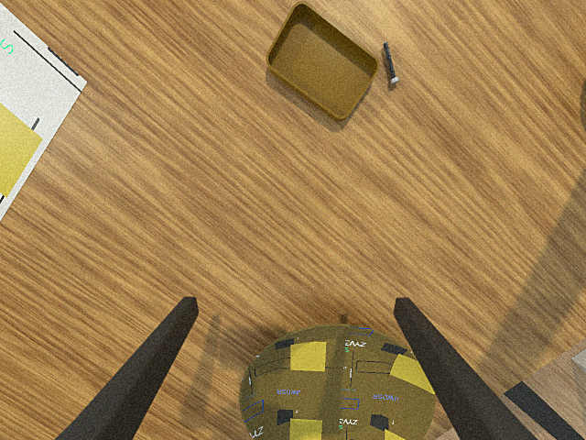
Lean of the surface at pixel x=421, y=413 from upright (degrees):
56 degrees
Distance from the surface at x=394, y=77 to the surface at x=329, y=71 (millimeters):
44 millimetres
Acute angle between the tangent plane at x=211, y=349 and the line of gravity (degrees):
90 degrees
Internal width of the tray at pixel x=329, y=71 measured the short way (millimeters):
40 millimetres
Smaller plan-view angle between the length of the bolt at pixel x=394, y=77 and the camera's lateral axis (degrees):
70 degrees
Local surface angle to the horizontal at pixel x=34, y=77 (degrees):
0 degrees
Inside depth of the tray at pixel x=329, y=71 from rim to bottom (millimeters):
8 millimetres
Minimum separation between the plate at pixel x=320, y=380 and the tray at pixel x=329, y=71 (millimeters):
153 millimetres
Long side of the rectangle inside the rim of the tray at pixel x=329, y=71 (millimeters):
64 millimetres
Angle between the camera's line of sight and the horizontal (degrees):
77 degrees
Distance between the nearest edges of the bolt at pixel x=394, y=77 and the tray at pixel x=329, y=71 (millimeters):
7 millimetres
